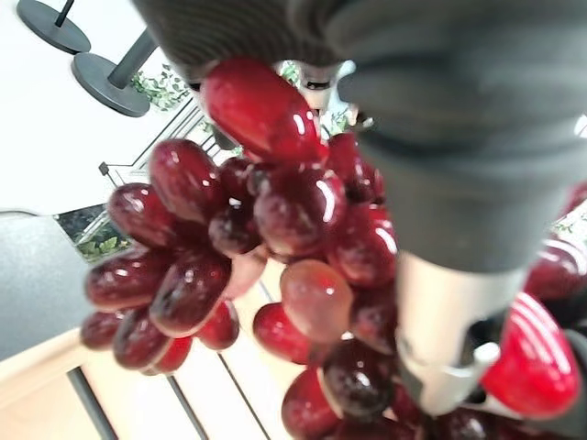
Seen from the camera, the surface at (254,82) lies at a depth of 75 mm.
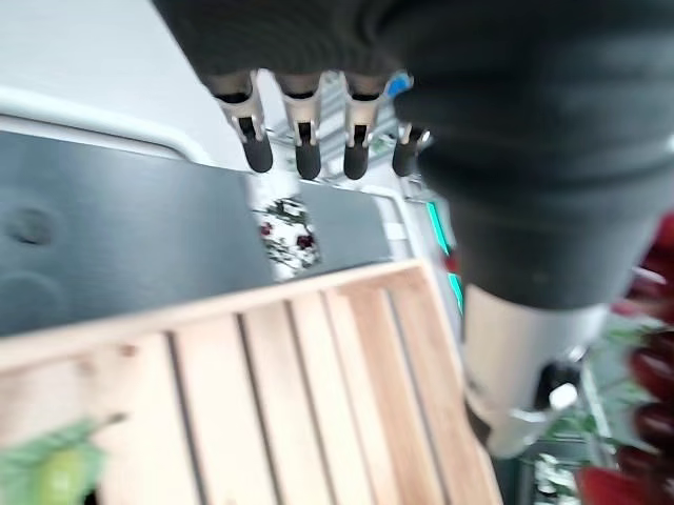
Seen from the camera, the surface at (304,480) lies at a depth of 348 mm.
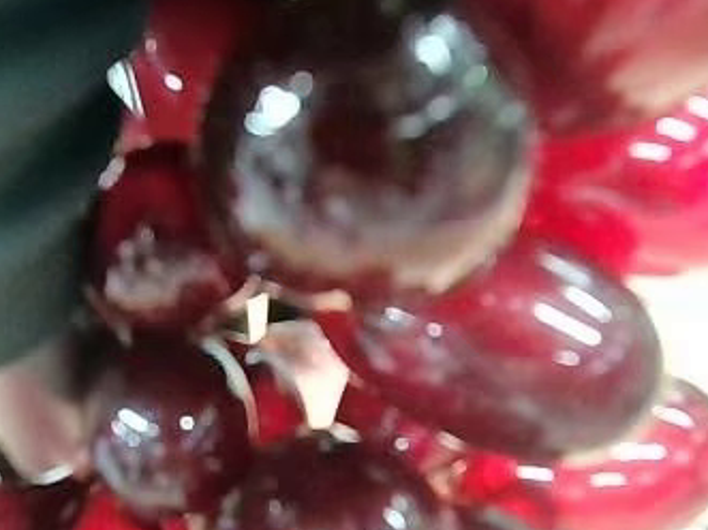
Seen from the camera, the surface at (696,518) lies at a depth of 106 mm.
